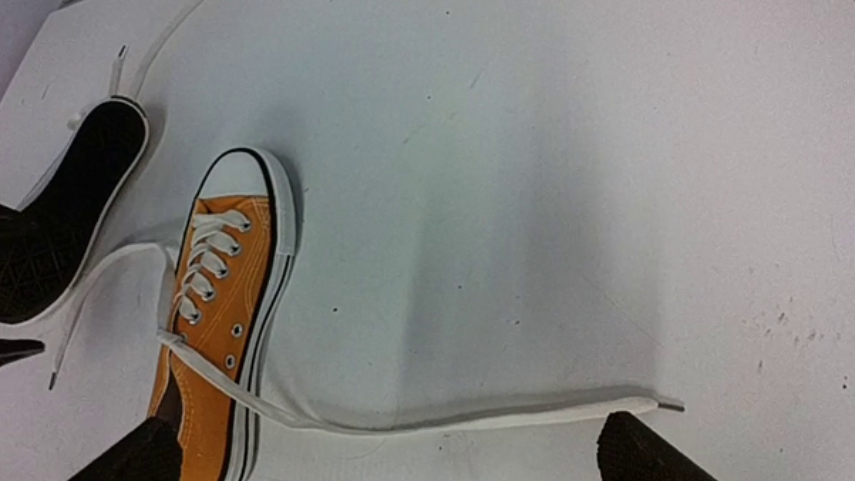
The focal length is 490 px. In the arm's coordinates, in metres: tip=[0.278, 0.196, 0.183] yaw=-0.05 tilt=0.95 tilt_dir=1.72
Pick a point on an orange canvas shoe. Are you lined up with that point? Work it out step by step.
Orange canvas shoe: pixel (234, 269)
Spot straight below the gripper: (485, 429)
Error right in the image ≈ -0.141 m
Error up in the image ≈ 0.095 m
Image right, in the arm's axes = (cos(yaw), sin(yaw)) = (cos(-0.05), sin(-0.05)) = (0.999, -0.050)
Image up, in the arm's axes = (-sin(yaw), cos(yaw)) = (0.050, 0.999)
Move = error right × image right + error up × image up = -0.141 × (0.999, -0.050) + 0.095 × (0.050, 0.999) = (-0.136, 0.102) m
Goal = tip + move = (0.278, 0.196) + (-0.136, 0.102) = (0.142, 0.298) m
Distance to move = √((-0.136)² + 0.102²) = 0.170 m
Lined up (within 0.02 m)? 0.170 ≥ 0.02, so no
